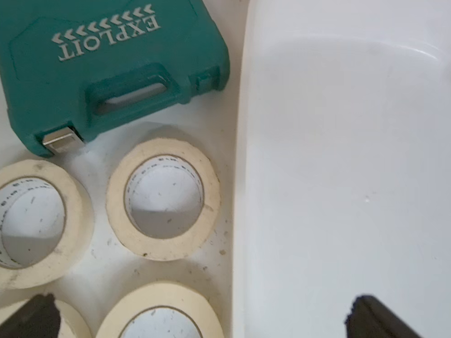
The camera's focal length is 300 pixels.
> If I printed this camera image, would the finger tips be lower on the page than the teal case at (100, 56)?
Yes
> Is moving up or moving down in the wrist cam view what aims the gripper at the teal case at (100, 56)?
Up
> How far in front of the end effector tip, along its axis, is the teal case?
Approx. 27.5 centimeters
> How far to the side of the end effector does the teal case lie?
Left by 11.4 centimeters
